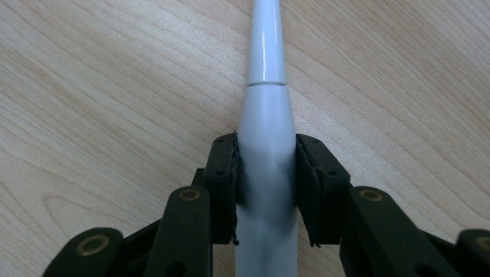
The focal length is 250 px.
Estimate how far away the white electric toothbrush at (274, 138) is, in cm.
8.8
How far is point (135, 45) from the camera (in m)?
0.11
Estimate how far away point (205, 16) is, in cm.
10.9
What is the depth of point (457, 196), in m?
0.12
